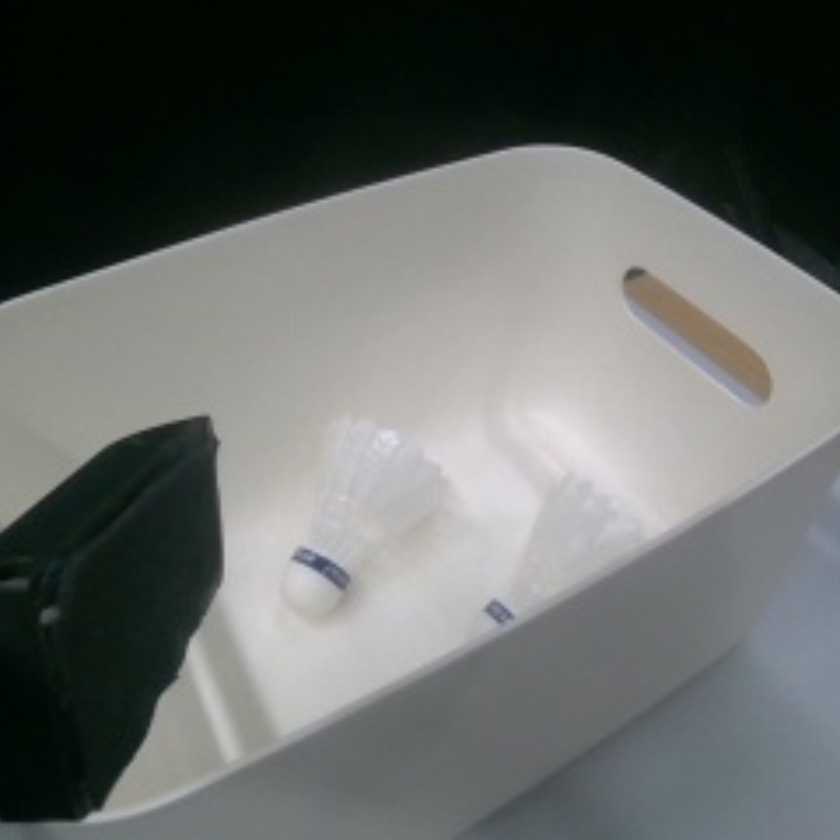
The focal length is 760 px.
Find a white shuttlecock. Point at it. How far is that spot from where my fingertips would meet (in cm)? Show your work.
Where the fingertips would meet: at (517, 463), depth ≈ 11.2 cm
White shuttlecock: at (383, 481), depth ≈ 32.7 cm
Forward = object depth - fingertip depth = 32.7 - 11.2 = 21.5 cm
Right of the fingertips ≈ -4.0 cm
Down from the fingertips ≈ 2.0 cm
Distance = √(forward² + right² + down²) = √(21.5² + (-4.0)² + 2.0²) = 22.0 cm
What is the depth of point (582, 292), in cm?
34.4
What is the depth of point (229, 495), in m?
0.341
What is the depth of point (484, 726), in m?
0.194
